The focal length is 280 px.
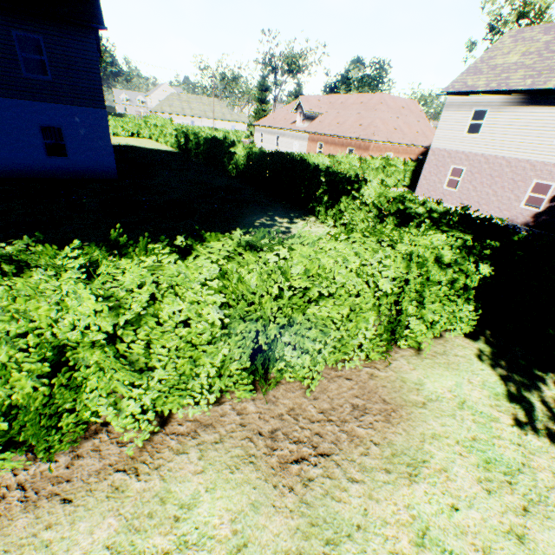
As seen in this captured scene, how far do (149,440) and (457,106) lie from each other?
2476 cm

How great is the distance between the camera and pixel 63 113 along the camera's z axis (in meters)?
13.9

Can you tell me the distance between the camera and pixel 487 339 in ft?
20.6

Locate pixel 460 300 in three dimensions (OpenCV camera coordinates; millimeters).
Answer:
(3581, 449, 5418)

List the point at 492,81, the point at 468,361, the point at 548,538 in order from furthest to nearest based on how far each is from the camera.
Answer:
1. the point at 492,81
2. the point at 468,361
3. the point at 548,538

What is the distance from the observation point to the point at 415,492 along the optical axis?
11.1 feet

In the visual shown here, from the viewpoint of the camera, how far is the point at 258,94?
143 ft

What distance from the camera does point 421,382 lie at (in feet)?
16.2

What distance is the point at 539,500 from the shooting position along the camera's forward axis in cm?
345

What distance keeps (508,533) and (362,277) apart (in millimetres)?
3292

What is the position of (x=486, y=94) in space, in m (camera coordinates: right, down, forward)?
(12.95, -11.34, 17.23)

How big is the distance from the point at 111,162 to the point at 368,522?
18.8 m

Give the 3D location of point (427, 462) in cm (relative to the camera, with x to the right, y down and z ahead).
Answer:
(200, 248, 372)

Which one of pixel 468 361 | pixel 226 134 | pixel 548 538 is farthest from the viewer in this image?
pixel 226 134

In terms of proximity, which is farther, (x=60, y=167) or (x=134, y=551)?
(x=60, y=167)

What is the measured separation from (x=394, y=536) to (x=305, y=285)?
2868 mm

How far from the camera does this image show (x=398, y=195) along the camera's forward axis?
8570 millimetres

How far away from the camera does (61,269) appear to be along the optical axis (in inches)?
121

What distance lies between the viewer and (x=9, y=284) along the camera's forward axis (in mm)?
3000

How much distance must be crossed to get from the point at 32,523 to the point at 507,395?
6868 millimetres

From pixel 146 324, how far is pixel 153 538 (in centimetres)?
212

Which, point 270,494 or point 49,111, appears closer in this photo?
point 270,494

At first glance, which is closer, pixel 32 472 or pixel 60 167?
pixel 32 472
